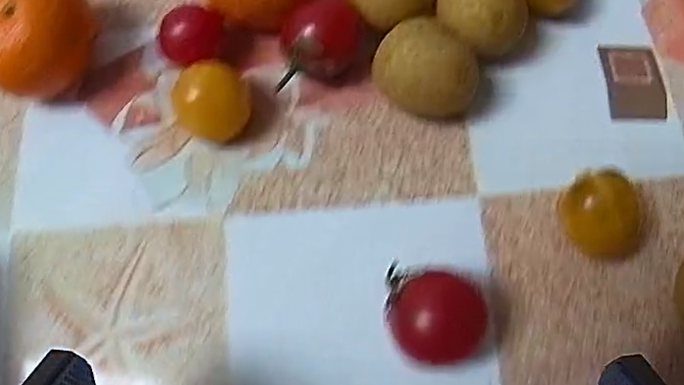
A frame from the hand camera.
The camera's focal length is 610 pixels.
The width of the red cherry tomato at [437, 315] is 2.3cm.
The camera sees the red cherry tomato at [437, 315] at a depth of 12.8cm.
